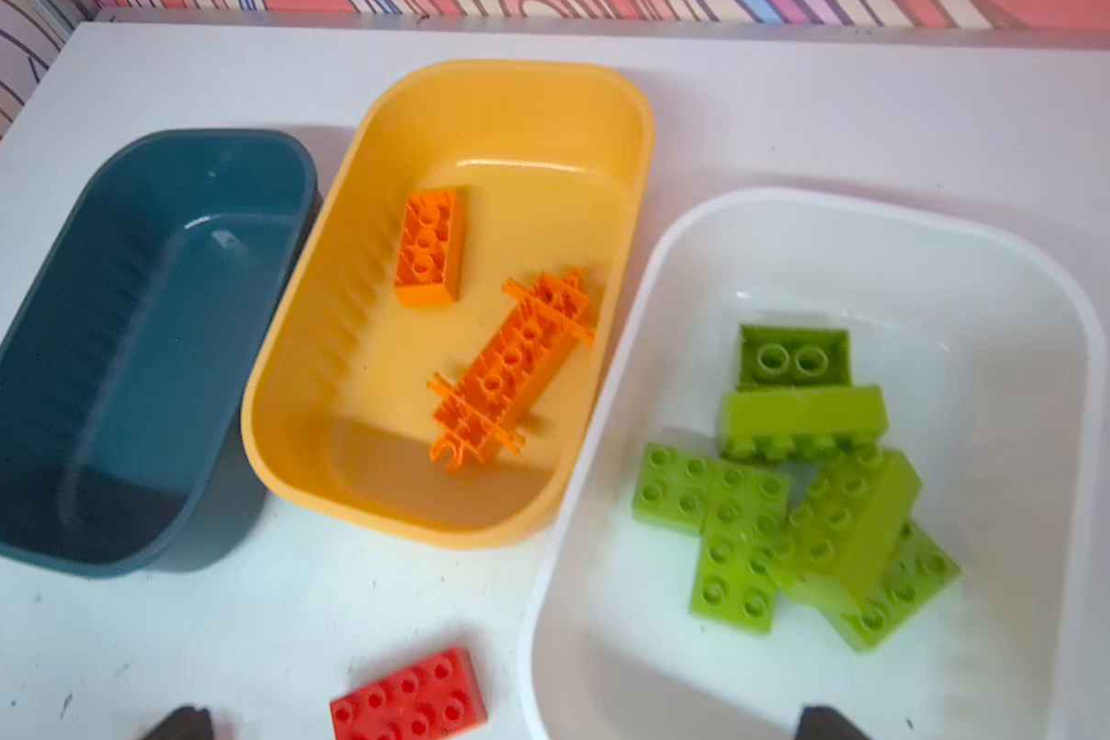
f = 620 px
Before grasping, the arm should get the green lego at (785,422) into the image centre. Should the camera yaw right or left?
Right

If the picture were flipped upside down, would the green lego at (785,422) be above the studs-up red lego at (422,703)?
No

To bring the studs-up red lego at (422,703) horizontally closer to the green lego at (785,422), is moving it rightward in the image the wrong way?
No

